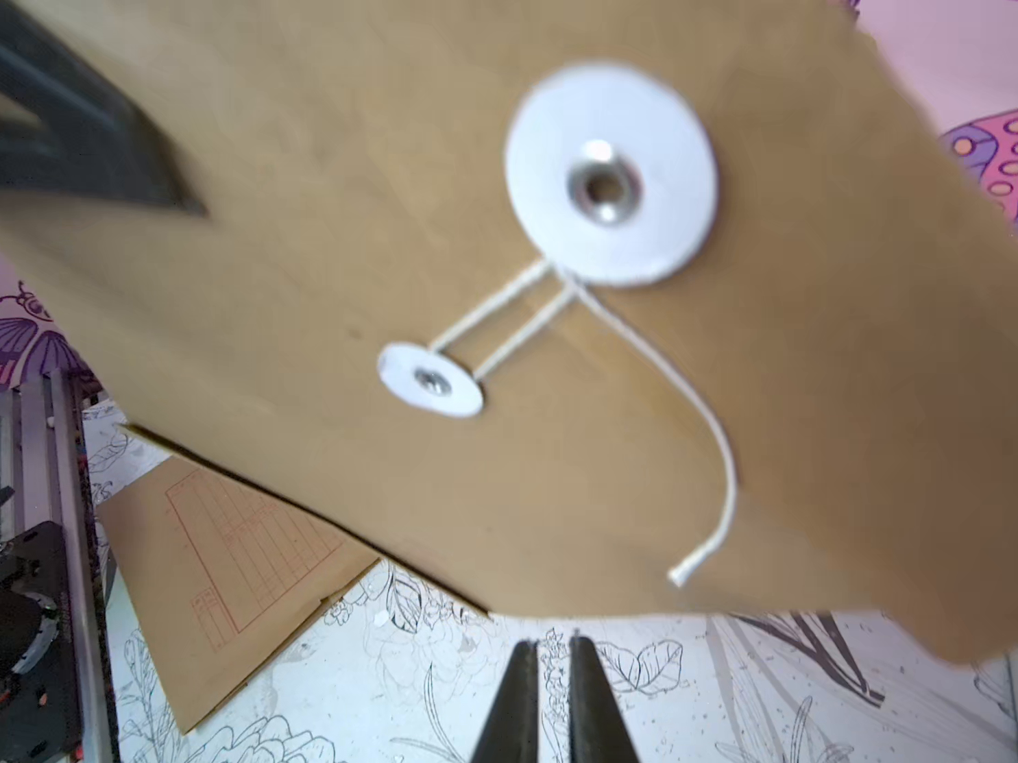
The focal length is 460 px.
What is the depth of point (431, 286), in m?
0.082
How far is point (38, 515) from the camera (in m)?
0.429
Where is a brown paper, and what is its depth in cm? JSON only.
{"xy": [236, 567], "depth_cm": 38.9}
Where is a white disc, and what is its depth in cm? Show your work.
Position in the image: (611, 173)
Edge pixels: (506, 174), (716, 174)
Apparent size = 716 − 506 = 210 px
True size ≈ 2.6 cm
Depth = focal length × true size / apparent size = 460 × 2.6 / 210 = 5.7 cm
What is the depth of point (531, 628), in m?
0.347
